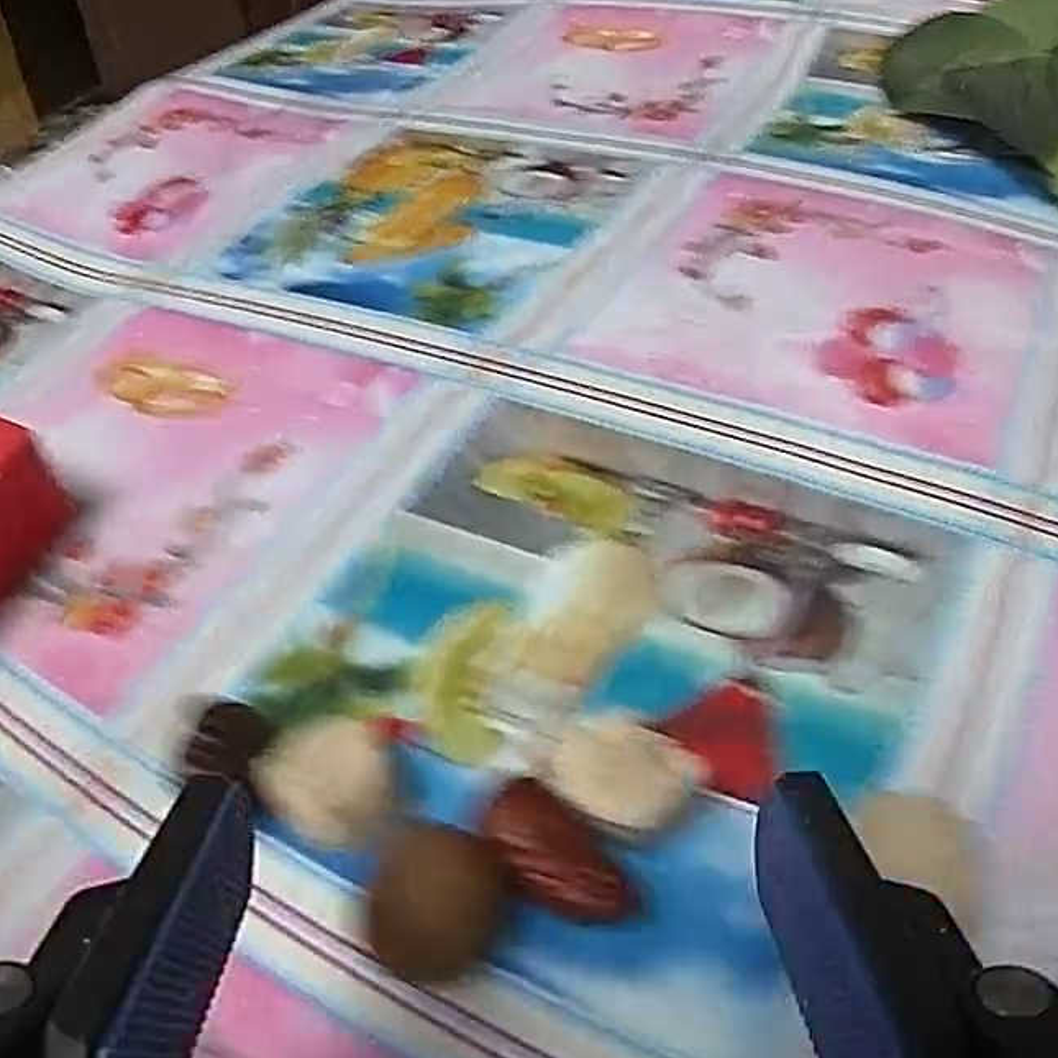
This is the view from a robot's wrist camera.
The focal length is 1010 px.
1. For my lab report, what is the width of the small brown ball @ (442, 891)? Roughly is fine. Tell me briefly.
About 2 centimetres across.
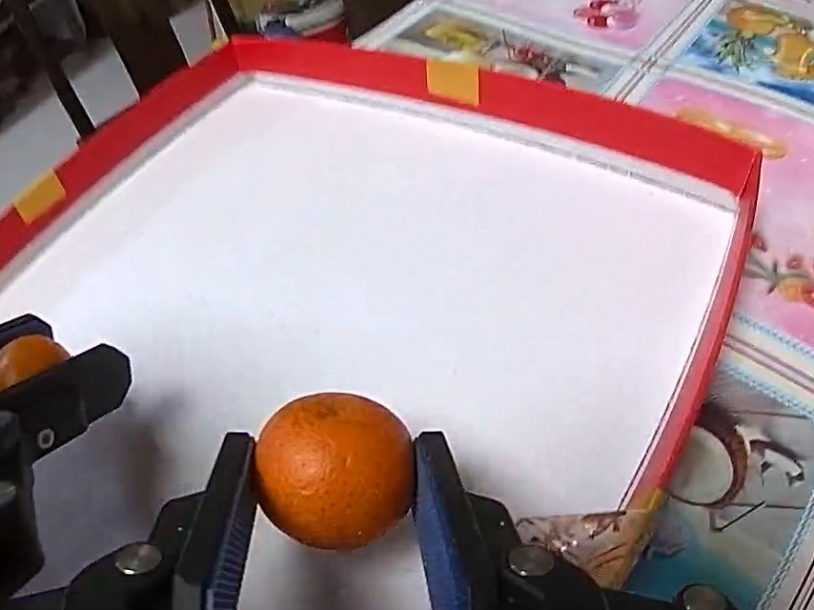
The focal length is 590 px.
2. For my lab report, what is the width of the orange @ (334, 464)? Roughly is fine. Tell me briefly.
About 3 centimetres across.
